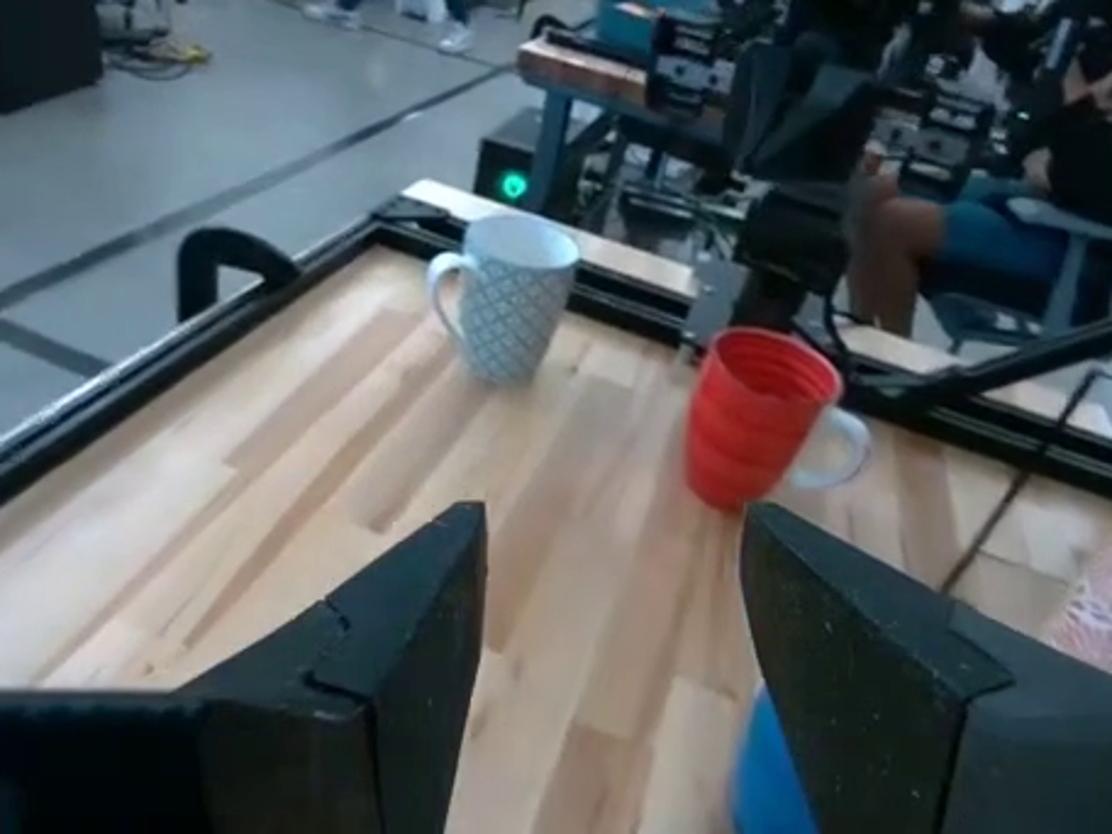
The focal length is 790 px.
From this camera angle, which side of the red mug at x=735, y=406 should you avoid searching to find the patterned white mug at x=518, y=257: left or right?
right
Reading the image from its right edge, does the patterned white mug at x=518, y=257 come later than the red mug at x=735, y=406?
yes
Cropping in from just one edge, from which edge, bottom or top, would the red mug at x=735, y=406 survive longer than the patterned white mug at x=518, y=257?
top
